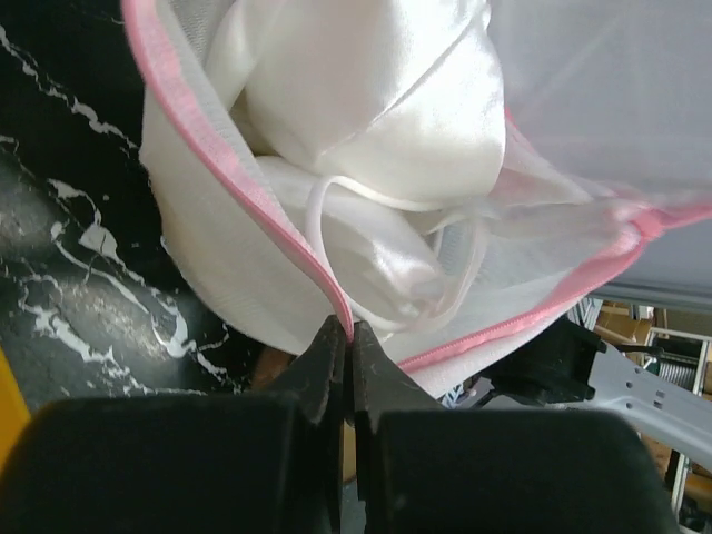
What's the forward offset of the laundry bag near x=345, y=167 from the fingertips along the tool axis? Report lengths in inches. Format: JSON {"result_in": 3.3}
